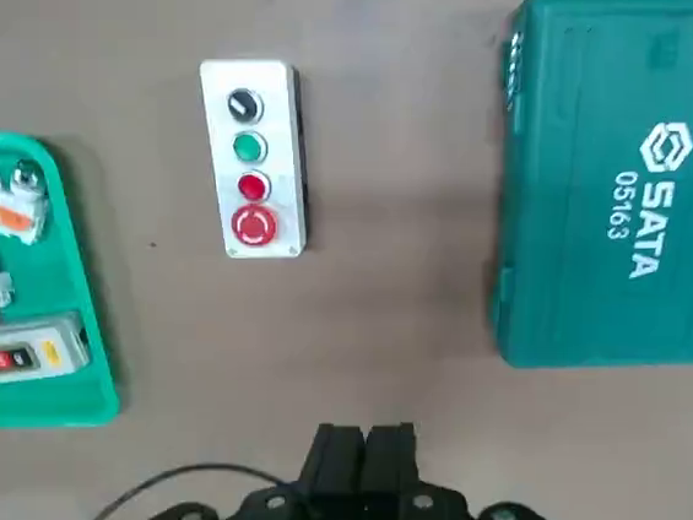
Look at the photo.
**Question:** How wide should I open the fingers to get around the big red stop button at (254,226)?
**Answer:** 39 millimetres, roughly.

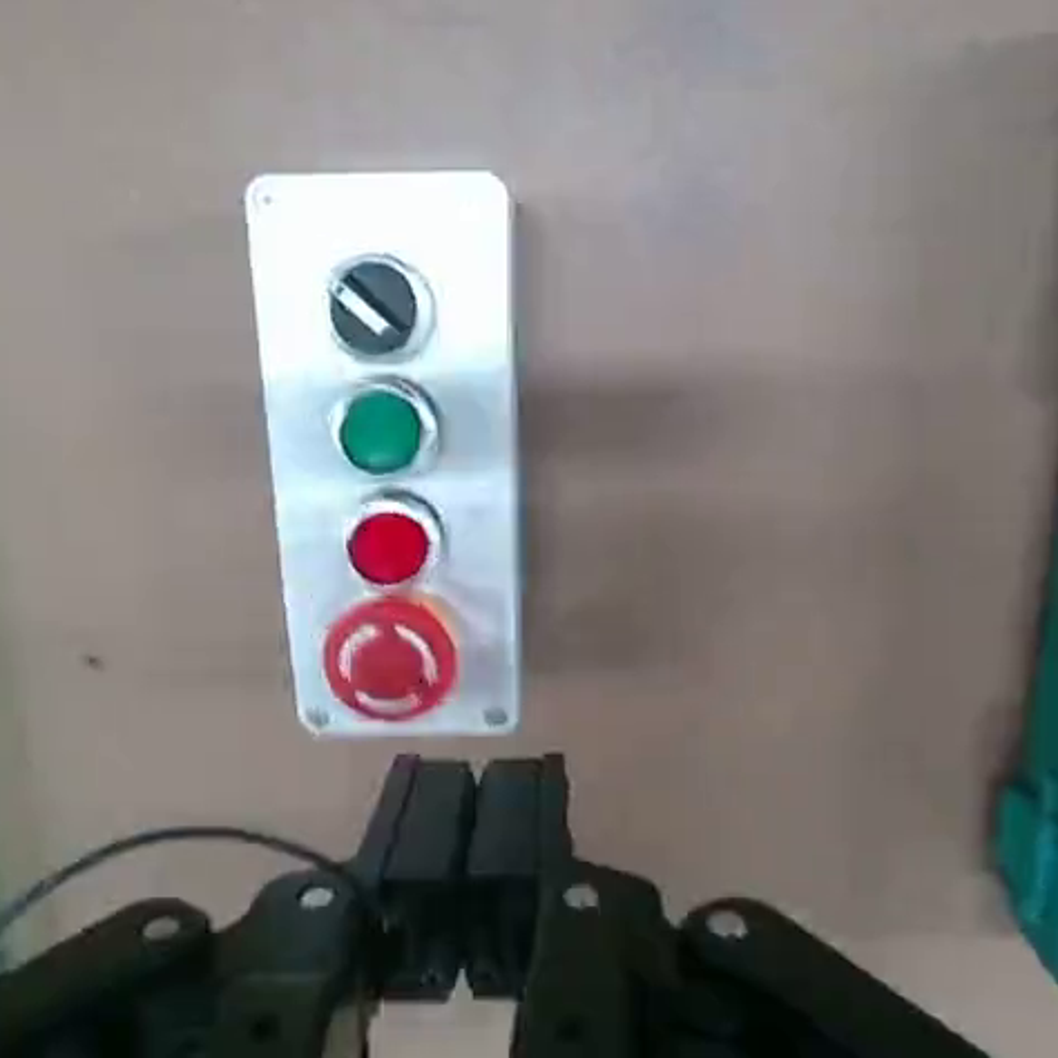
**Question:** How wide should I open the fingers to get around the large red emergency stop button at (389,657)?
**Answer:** 38 millimetres, roughly.

